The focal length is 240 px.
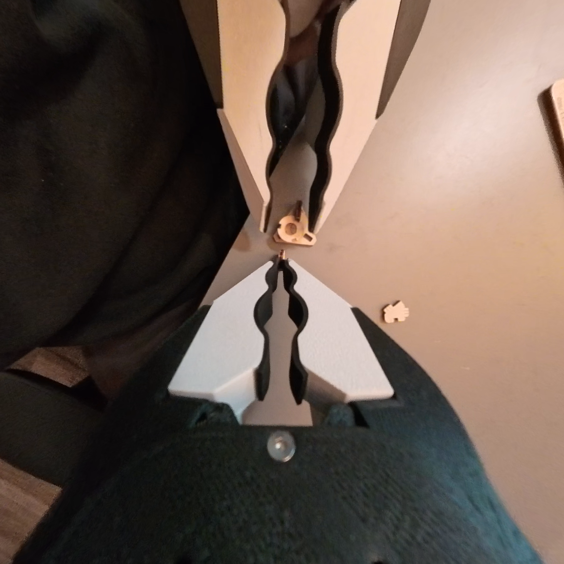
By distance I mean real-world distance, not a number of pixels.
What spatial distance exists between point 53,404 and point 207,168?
0.29m

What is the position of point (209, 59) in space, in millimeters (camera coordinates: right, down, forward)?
(-27, -84, 89)

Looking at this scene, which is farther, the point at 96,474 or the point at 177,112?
the point at 177,112

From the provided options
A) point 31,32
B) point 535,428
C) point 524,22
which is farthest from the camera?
point 535,428

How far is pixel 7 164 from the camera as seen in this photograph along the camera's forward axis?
105 mm

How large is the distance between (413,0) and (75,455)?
0.42 m

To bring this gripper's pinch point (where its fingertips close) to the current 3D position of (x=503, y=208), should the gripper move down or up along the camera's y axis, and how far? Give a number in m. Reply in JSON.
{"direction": "up", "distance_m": 0.035}

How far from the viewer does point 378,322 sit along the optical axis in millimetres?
169

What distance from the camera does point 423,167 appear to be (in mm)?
158

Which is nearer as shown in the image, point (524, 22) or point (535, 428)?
point (524, 22)

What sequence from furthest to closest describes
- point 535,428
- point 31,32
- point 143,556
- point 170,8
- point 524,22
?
1. point 535,428
2. point 524,22
3. point 170,8
4. point 31,32
5. point 143,556

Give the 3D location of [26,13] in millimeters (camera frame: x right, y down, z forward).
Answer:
(-99, -104, 92)

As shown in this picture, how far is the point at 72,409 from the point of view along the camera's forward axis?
24.3 centimetres

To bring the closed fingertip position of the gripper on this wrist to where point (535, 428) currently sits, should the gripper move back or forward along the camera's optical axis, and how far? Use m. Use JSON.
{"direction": "forward", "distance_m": 0.019}

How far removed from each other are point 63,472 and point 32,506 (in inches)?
54.84

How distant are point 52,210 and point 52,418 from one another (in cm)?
24.7

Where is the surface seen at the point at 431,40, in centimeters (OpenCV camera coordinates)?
(9.6, -15.4, 15.1)

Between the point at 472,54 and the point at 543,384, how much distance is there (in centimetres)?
22.8

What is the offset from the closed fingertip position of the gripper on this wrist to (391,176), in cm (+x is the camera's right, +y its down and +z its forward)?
(7.4, -5.7, 0.7)

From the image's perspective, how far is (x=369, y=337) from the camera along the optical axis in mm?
81

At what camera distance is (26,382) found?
0.25m

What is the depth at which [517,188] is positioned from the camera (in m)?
0.16

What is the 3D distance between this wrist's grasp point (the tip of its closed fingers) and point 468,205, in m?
0.13

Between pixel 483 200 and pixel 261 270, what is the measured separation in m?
0.16

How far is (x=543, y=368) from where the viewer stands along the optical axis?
0.549ft

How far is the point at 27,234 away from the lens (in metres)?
0.12

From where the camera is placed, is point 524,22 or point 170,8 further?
point 524,22
